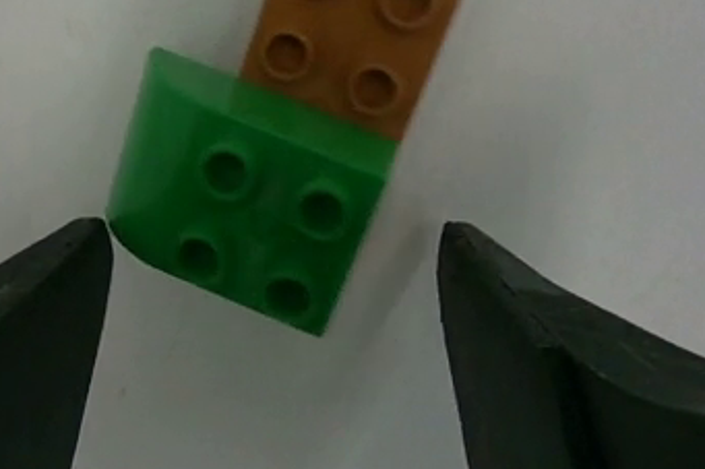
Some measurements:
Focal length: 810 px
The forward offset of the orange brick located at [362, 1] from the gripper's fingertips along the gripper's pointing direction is 25 millimetres.
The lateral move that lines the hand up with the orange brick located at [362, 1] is 16 millimetres to the right.
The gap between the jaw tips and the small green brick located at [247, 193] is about 24 millimetres.
